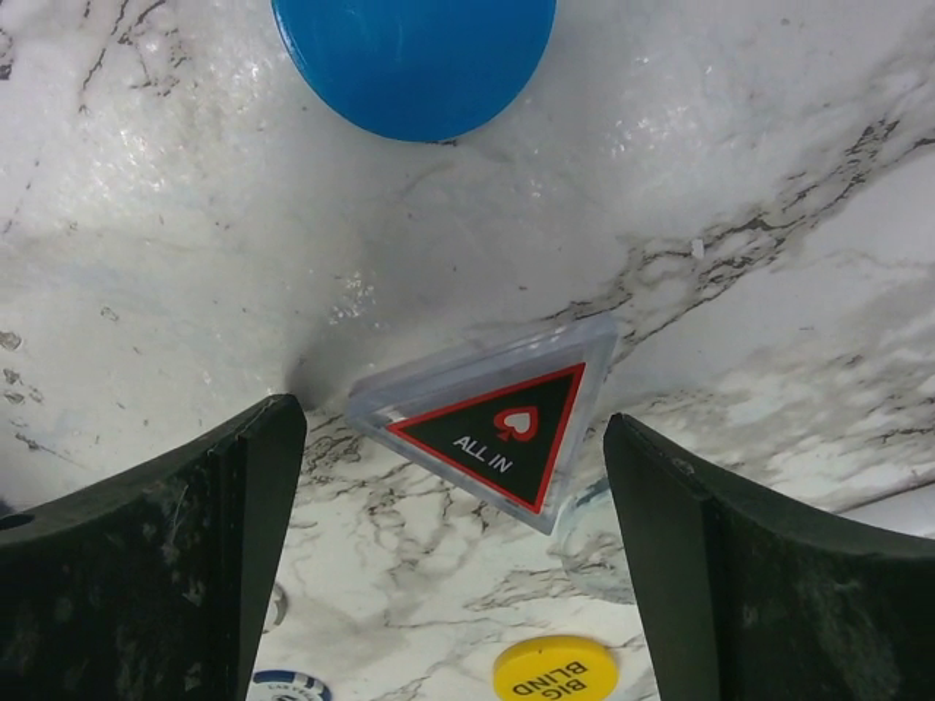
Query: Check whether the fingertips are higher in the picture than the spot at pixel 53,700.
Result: Yes.
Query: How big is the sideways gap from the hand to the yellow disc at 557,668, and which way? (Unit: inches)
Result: The left/right gap between the gripper fingers and the yellow disc at 557,668 measures 1.5 inches to the right.
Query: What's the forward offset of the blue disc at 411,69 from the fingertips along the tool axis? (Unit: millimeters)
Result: The approach-axis offset between the TCP and the blue disc at 411,69 is 28 millimeters.
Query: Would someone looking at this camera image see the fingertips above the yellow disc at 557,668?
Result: Yes.
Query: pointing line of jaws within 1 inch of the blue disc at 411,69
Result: No
